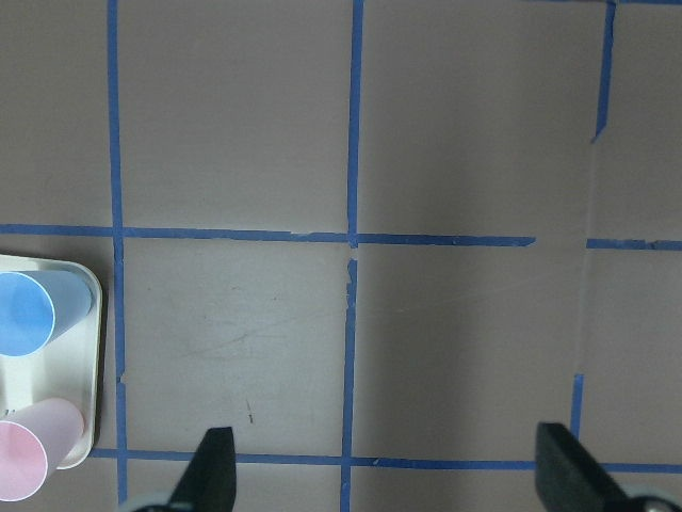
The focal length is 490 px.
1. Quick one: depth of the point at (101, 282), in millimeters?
513 millimeters
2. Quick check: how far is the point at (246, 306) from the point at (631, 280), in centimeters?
39.7 centimeters
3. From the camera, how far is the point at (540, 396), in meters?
0.521 meters
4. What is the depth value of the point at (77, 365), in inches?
20.5 inches
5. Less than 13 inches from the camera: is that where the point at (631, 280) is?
no
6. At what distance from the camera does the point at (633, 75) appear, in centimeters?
48.5 centimeters
